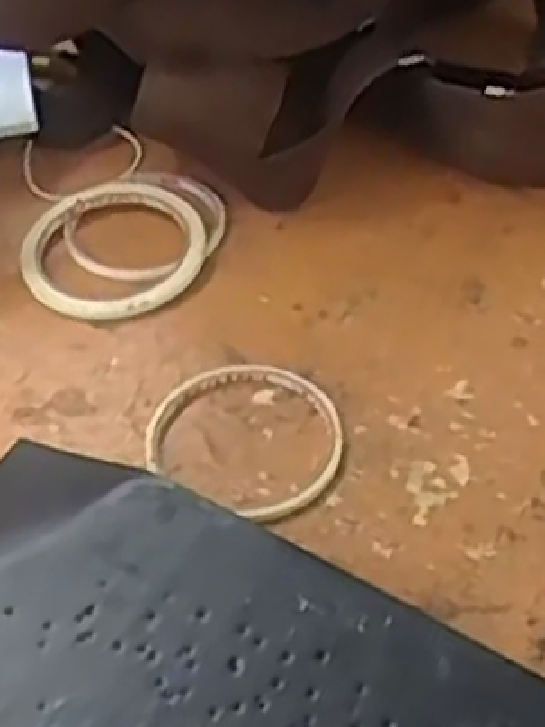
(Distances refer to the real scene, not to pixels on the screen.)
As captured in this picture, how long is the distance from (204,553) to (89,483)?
0.066 m

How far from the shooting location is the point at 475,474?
510mm

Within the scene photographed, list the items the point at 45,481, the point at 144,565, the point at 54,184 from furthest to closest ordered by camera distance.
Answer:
the point at 54,184 → the point at 45,481 → the point at 144,565

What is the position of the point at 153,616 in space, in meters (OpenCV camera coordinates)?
(-0.044, 0.092, 0.438)

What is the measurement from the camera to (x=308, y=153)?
0.615 meters

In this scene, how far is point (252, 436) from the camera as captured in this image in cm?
52.5

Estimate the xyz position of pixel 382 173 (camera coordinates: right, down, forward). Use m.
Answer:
(0.056, -0.098, 0.625)

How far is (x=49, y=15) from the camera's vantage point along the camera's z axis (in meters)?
0.593

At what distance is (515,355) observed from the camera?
558 mm

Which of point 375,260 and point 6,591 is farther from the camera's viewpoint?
point 375,260

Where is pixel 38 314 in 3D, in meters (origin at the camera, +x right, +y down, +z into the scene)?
(-0.115, -0.024, 0.587)

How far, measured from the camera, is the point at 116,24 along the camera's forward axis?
0.619m

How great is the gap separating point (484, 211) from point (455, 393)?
0.423 ft

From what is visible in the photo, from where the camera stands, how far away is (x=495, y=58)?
71.7 cm

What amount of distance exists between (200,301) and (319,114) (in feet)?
0.434

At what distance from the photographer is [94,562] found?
45.6cm

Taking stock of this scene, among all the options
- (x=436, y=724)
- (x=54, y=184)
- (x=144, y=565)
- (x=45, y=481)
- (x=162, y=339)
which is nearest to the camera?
(x=436, y=724)

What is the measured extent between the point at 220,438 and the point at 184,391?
3.1 centimetres

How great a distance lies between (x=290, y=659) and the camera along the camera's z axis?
1.397 feet

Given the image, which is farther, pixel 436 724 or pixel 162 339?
pixel 162 339

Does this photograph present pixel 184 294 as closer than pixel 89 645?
No

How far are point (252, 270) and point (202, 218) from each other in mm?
46

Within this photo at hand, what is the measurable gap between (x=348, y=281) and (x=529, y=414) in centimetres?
11.4
